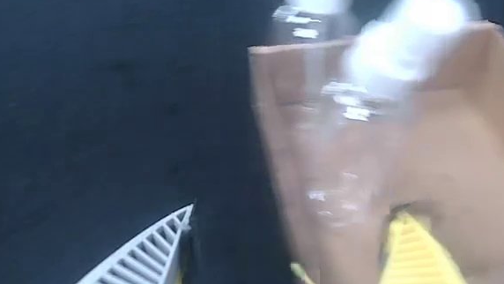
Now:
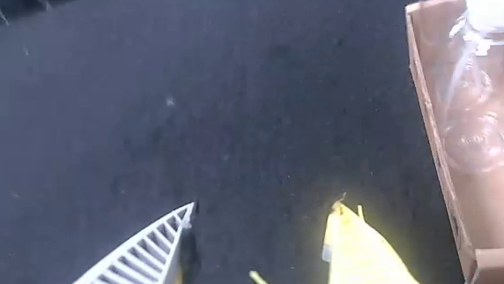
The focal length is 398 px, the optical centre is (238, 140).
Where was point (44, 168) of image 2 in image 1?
out of view
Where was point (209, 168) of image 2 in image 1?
[22, 190]
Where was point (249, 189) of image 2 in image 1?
[70, 218]
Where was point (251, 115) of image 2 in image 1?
[83, 133]
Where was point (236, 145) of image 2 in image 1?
[61, 165]
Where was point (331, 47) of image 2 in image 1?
[179, 72]
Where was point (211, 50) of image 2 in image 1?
[46, 53]
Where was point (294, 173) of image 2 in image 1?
[125, 202]
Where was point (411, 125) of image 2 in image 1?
[245, 161]
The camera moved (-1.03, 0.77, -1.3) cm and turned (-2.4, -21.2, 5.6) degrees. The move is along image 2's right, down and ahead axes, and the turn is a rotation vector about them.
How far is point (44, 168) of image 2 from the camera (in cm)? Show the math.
In image 1: out of view, so can't triangulate
Depth ≈ 39.0 cm
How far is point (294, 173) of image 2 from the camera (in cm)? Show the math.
In image 1: (125, 202)
Lens distortion: small
Without the rotation = (125, 202) rotated by (2.4, 21.2, -5.6) degrees = (281, 186)
Disparity in x = 281 - 294 = -13 px
Pixels from centre = 281 - 238 = 43 px
Depth = (focal length × move right - pixels from centre × move ahead) / disparity = (398 × (-1.03) - 43 × (-1.3)) / (-13) = (-409.94 - (-55.9)) / (-13) = -354.04 / (-13) = 27.2 cm
